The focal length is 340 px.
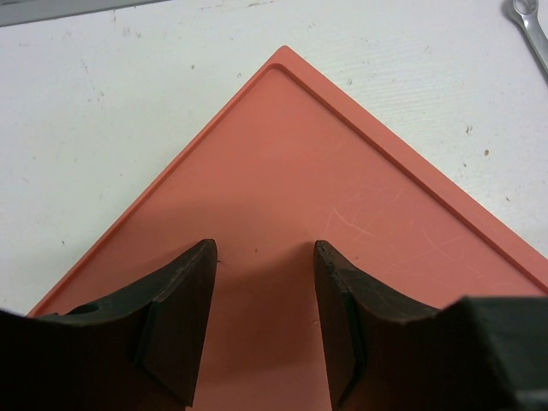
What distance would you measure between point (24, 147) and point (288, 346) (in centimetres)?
29.5

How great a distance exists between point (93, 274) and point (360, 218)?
12.3cm

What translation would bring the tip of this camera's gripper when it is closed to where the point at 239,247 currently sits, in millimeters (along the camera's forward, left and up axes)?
(2, 11, 0)

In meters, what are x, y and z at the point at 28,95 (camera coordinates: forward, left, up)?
(0.297, 0.223, 0.103)

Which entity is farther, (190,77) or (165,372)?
(190,77)

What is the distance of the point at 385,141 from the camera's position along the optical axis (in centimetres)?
15.4

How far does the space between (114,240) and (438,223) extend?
149mm

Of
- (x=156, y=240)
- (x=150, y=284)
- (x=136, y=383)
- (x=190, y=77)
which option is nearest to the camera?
(x=136, y=383)

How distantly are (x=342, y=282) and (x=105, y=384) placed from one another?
0.198ft

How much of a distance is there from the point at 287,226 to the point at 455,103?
9.51 inches

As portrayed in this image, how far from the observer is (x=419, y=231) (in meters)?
0.15

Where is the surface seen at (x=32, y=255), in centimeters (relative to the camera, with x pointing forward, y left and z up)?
(28.4, 21.0, -3.9)

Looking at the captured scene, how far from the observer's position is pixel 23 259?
28.4cm

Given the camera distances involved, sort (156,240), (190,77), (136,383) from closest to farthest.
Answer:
(136,383), (156,240), (190,77)

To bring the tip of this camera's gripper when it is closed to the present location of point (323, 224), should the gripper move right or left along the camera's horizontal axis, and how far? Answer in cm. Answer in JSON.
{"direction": "right", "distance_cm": 2.7}

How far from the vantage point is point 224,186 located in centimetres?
15.4

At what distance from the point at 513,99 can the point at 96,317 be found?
368mm

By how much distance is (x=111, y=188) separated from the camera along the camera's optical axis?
0.953ft

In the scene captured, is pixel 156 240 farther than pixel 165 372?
Yes

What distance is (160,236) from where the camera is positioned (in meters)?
0.15

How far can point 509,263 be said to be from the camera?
152mm

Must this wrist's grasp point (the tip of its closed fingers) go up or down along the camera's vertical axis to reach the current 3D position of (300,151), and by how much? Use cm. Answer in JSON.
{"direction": "up", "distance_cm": 4.4}

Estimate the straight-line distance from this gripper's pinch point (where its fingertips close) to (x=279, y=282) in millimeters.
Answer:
18

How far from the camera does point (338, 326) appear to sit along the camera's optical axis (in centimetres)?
8.6

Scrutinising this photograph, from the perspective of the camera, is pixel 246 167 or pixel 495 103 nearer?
pixel 246 167

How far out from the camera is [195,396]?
146 millimetres

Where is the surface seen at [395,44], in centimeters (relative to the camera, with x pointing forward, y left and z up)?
(30.7, -11.0, 15.3)
